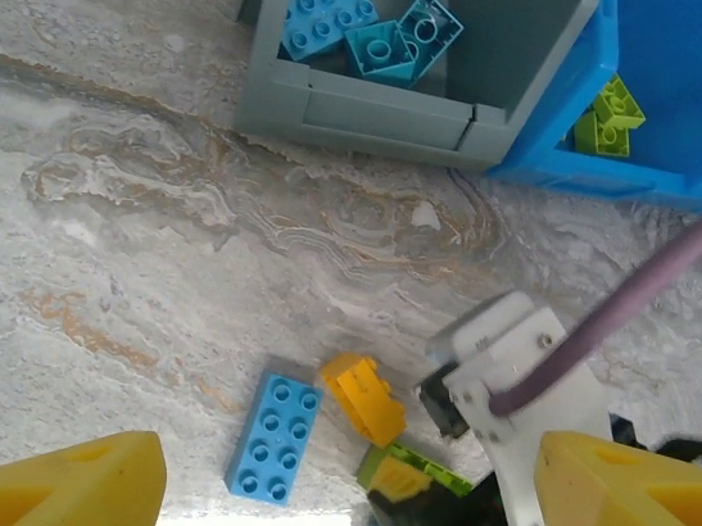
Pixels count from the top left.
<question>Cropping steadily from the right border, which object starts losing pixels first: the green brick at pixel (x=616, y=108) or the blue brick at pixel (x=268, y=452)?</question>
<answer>the green brick</answer>
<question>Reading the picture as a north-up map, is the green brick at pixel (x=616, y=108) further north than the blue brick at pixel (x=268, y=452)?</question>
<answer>yes</answer>
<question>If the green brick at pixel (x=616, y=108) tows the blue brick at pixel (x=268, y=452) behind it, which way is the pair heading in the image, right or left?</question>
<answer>right</answer>
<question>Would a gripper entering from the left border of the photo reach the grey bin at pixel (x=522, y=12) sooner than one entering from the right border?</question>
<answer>no</answer>
